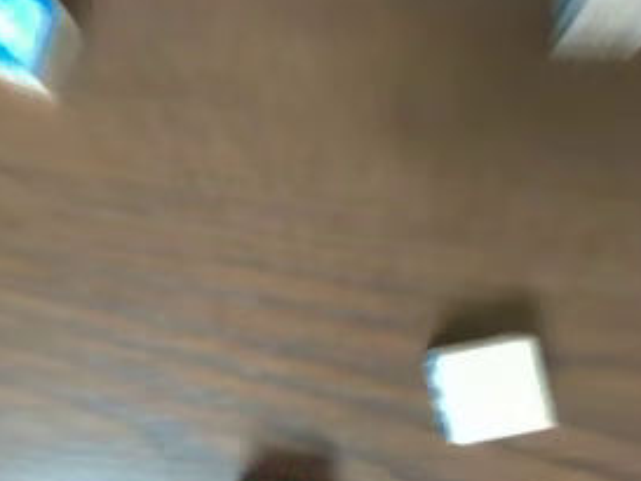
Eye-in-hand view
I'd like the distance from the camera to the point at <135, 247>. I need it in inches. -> 11.1 inches
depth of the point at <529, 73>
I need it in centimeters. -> 29.2 centimeters
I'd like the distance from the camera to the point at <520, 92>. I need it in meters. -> 0.291 meters
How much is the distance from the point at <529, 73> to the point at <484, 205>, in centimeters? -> 5.1 centimeters
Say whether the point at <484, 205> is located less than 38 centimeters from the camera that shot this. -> yep
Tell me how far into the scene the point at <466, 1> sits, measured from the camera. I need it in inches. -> 11.6 inches
